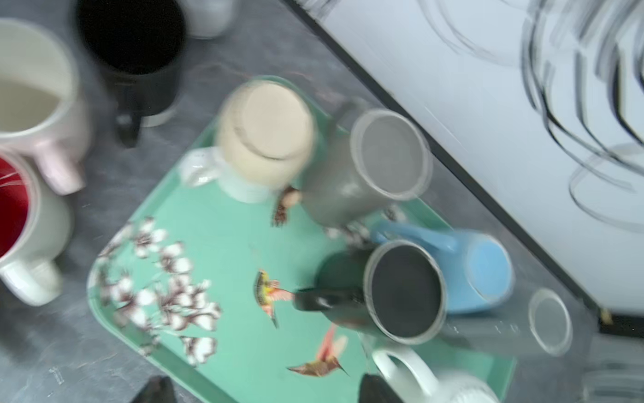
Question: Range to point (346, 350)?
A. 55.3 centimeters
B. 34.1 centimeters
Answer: B. 34.1 centimeters

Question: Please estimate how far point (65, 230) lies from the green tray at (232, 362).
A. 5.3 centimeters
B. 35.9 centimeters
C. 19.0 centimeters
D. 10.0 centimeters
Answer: C. 19.0 centimeters

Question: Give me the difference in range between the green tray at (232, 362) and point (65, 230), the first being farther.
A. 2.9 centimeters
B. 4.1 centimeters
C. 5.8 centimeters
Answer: C. 5.8 centimeters

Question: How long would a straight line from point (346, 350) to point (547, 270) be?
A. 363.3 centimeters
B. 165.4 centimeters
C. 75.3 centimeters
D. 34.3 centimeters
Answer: D. 34.3 centimeters

